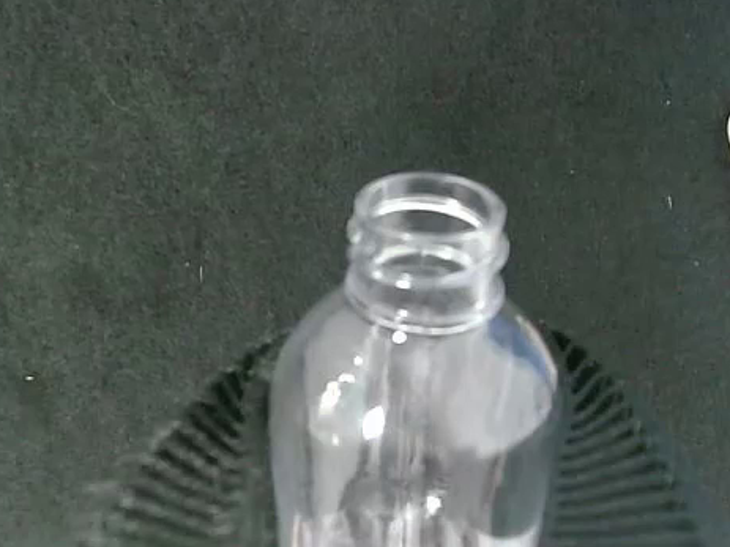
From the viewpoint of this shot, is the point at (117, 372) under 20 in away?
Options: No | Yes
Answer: Yes
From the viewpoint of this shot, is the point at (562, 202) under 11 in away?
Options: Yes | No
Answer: Yes
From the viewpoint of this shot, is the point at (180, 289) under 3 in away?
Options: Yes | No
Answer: No
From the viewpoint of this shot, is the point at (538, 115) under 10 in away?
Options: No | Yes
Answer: Yes
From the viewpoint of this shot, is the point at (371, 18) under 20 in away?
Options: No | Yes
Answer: Yes
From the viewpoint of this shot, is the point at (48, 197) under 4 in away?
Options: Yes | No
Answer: No
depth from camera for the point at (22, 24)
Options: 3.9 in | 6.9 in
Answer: 6.9 in
